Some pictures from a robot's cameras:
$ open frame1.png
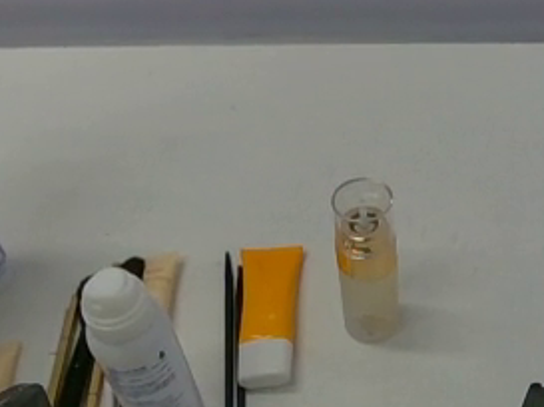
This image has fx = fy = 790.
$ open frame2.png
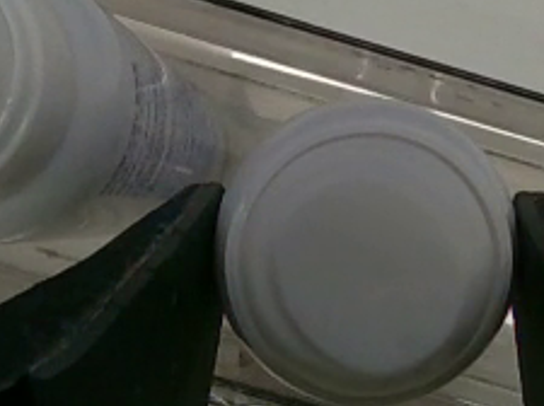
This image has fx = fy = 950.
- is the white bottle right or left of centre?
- right
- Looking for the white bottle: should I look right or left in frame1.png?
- left
